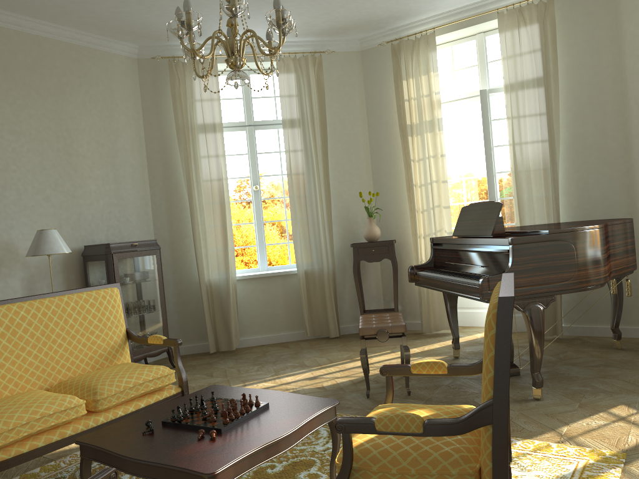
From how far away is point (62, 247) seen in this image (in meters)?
4.90

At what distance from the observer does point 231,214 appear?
21.2 feet

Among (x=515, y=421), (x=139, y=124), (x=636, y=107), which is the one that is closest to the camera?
(x=515, y=421)

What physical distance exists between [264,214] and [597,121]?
12.7 feet

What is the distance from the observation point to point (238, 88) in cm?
694

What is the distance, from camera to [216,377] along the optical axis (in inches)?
210

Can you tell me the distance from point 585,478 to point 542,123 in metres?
3.81

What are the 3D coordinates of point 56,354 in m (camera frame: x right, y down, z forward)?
(-1.62, 0.71, 3.41)

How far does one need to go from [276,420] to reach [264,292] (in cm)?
422

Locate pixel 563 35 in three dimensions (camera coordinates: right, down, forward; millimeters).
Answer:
(2453, -2058, 5571)

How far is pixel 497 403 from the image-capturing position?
5.57ft

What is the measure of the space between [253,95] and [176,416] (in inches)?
201

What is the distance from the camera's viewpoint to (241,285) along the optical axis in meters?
6.64

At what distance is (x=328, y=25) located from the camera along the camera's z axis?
6.23 metres

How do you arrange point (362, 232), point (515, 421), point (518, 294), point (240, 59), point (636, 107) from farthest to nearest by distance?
point (362, 232), point (636, 107), point (518, 294), point (515, 421), point (240, 59)

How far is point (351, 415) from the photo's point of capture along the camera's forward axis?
391 centimetres

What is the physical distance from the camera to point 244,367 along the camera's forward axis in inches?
222

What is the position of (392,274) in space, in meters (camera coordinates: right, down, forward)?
(0.91, 0.43, 6.85)

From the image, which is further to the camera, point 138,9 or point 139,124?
point 139,124

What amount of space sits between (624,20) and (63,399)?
221 inches

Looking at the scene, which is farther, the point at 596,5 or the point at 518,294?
the point at 596,5

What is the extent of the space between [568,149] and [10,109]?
5.45 meters

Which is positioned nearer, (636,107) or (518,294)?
(518,294)
